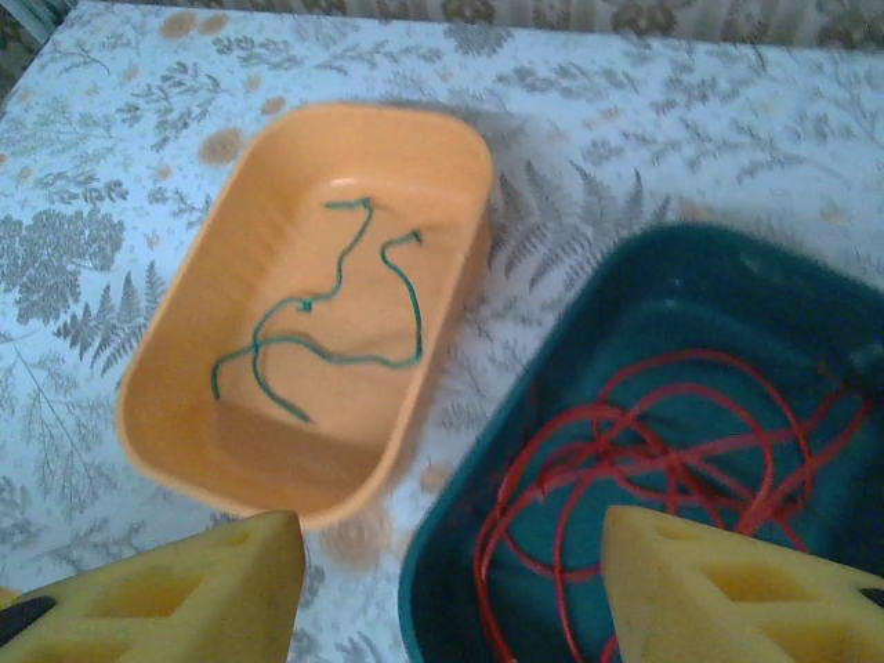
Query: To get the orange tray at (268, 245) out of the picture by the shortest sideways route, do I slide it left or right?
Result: left
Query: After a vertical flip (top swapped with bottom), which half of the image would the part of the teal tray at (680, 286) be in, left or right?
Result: right
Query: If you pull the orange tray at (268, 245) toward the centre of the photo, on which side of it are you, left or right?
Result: right
